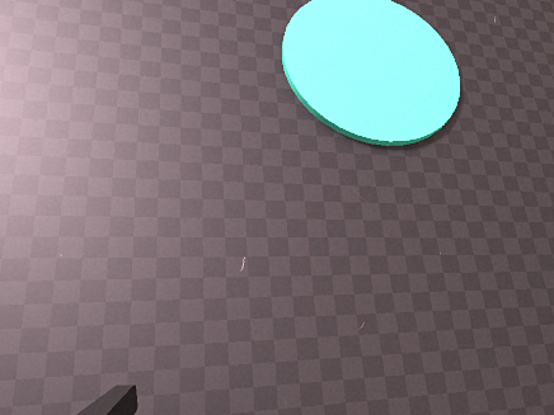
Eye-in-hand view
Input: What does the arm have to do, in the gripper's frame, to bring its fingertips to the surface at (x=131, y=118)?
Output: 4.0 in to the left / 2.3 in up / 5.1 in forward.
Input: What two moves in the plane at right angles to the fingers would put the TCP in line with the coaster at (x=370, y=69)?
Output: 0.1 in to the right / 3.3 in up.
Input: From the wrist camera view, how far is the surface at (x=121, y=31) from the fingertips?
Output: 8.5 in.
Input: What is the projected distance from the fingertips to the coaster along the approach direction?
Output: 7.2 in.
